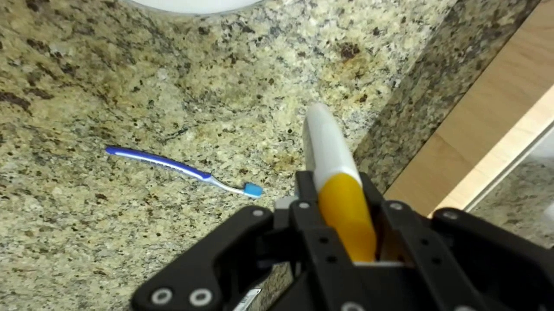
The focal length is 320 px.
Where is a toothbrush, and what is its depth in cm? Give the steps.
Pixel: (252, 190)
Edge pixels: (106, 147), (261, 193)
Apparent size = √((261 - 106)² + (193 - 147)²) = 162 px
Physical size ≈ 18.7 cm
Depth = focal length × physical size / apparent size = 320 × 18.7 / 162 = 36.9 cm
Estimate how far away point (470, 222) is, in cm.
11.5
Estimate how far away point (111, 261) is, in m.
0.445
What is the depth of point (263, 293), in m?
0.546
